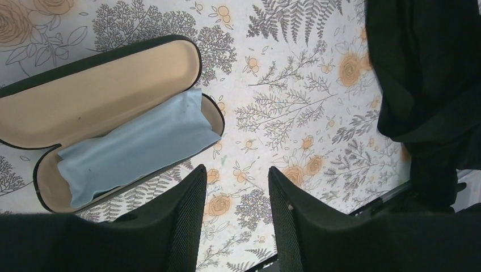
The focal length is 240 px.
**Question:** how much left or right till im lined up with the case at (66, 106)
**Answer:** Left 14.5cm

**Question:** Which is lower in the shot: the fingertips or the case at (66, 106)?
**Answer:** The fingertips

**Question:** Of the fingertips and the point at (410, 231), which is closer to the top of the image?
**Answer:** The fingertips

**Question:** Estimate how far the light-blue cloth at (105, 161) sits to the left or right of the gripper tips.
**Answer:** Left 11.5cm

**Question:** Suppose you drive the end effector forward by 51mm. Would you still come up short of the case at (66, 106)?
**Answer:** Yes

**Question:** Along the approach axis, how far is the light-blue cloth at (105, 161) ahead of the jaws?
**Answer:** Around 3.7cm

